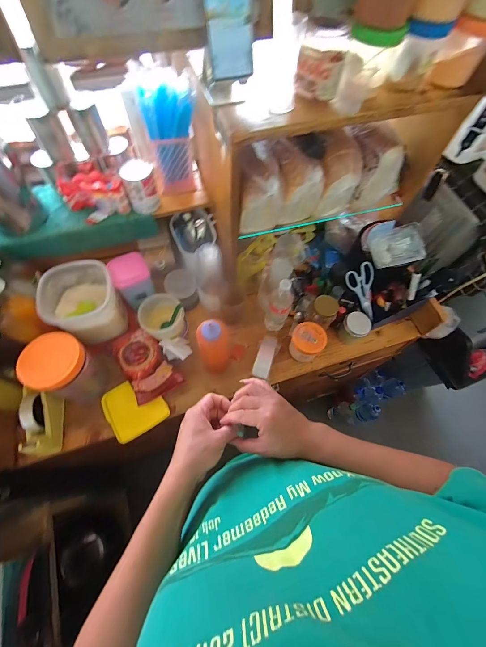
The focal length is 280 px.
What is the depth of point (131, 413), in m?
0.708
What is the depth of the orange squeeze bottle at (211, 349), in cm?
67.3
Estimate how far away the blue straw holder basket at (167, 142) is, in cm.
69.0
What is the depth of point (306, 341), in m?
0.722
